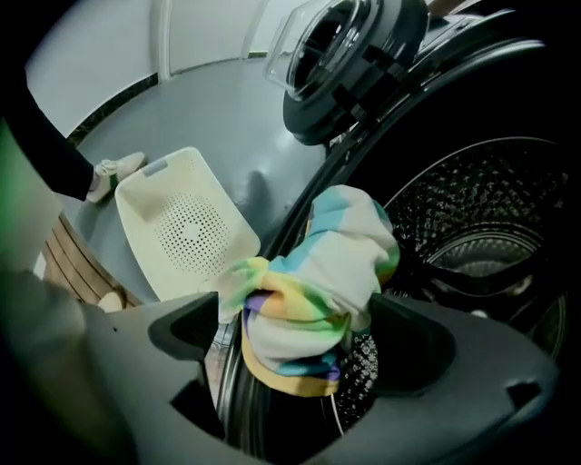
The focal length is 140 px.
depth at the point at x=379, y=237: 8.9 centimeters
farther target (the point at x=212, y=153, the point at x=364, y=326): the point at x=212, y=153
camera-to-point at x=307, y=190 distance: 25.4 centimeters
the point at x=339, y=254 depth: 8.2 centimeters
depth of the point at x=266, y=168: 56.5 centimeters
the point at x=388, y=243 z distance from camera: 9.0 centimeters
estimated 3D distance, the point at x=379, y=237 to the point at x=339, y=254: 3.6 centimeters
